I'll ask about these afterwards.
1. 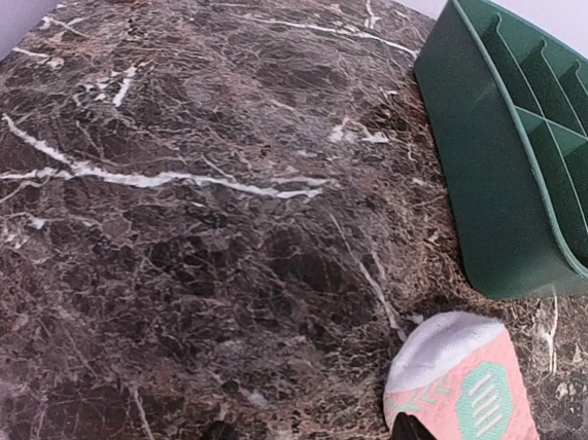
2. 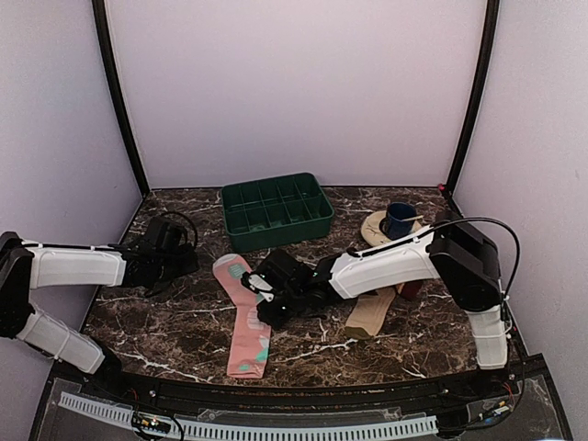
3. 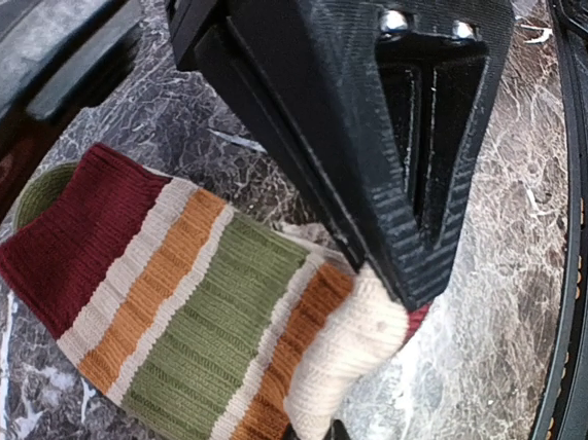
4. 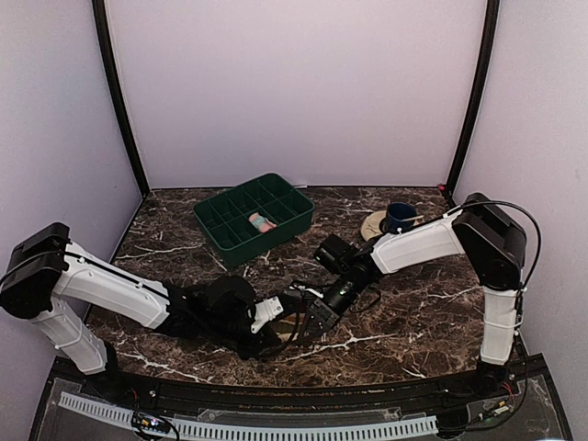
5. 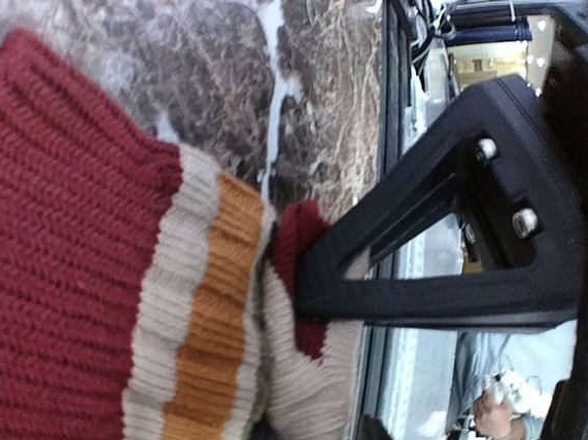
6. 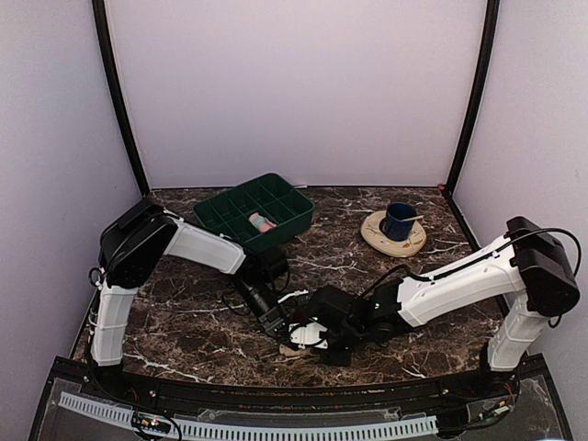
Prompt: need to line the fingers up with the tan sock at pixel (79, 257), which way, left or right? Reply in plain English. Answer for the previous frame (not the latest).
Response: The tan sock at pixel (79, 257) lies to the gripper's left.

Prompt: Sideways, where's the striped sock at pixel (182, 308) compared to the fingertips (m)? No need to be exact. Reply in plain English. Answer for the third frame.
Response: The left/right displacement of the striped sock at pixel (182, 308) relative to the tool tip is 0.05 m left.

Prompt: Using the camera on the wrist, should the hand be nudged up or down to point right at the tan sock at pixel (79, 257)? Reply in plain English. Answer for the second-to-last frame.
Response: From the wrist cam's viewpoint, getting the tool on the tan sock at pixel (79, 257) means going up.

